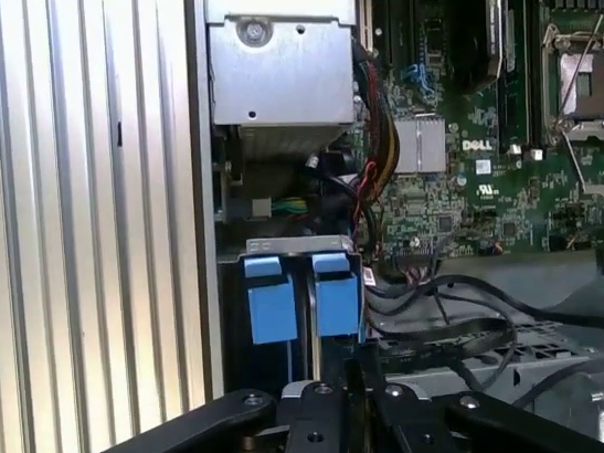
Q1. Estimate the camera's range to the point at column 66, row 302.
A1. 33.0 centimeters or so.

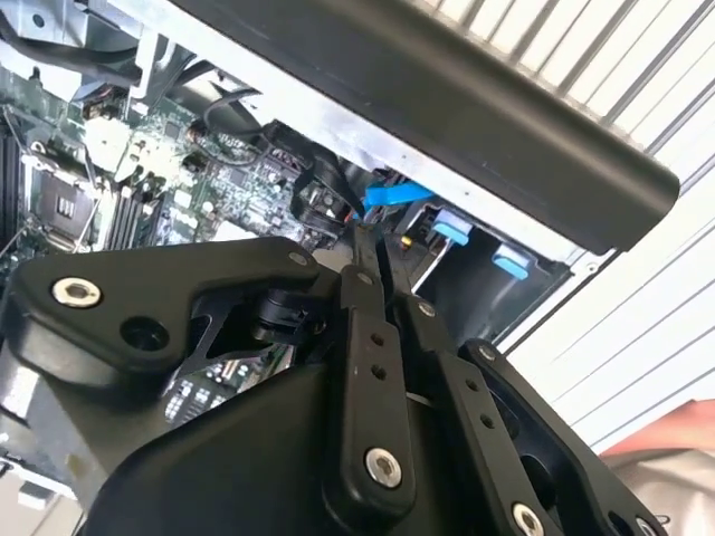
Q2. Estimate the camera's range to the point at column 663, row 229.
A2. 33.2 centimeters or so.

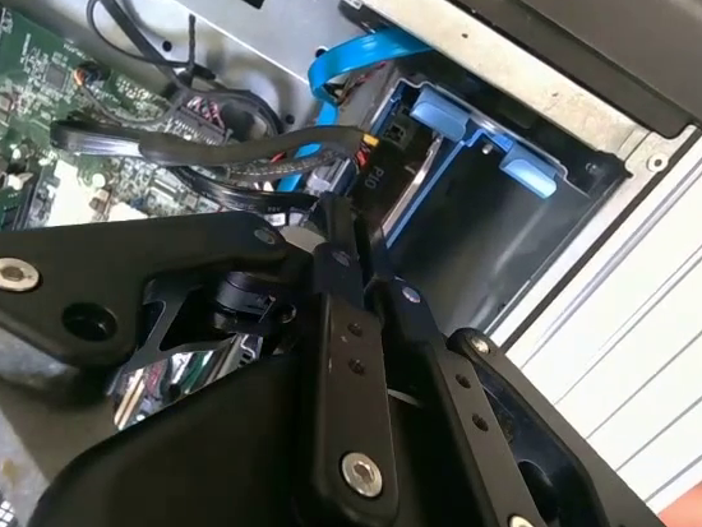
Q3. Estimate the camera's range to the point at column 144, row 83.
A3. 28.9 centimeters or so.

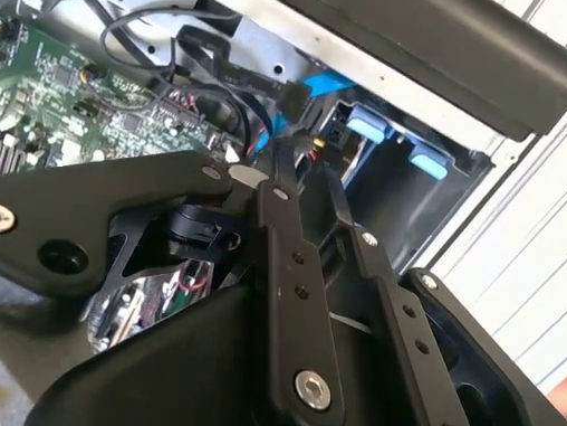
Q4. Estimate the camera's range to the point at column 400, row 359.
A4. 8.1 centimeters or so.

